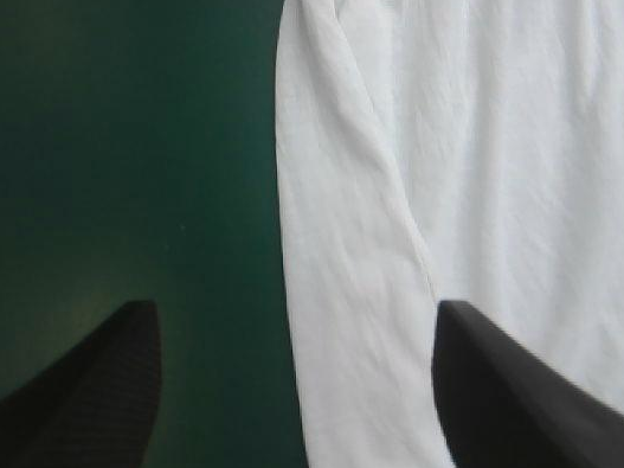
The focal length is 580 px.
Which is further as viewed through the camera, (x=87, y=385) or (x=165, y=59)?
(x=165, y=59)

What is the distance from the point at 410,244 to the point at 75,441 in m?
0.252

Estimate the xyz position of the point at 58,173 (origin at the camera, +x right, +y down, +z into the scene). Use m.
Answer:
(-0.145, -0.035, 0.331)

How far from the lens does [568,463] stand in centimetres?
6.9

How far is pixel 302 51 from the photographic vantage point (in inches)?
12.70

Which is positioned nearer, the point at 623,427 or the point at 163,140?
the point at 623,427

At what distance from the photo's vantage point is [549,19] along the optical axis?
0.313 metres

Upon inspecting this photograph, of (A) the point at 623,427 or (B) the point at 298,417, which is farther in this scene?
(B) the point at 298,417

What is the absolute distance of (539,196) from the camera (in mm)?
312

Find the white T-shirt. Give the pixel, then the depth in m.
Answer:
[489, 110], 0.315 m

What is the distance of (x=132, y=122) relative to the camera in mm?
332

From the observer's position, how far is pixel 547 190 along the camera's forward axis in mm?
312

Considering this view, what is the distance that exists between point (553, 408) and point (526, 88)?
266mm

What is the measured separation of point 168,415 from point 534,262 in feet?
0.693

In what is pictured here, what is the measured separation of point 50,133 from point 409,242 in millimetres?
214

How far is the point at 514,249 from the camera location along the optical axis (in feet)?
1.026

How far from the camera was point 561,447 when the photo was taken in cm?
7.2

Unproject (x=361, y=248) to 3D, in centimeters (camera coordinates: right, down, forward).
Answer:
(2.7, 0.8, 32.0)
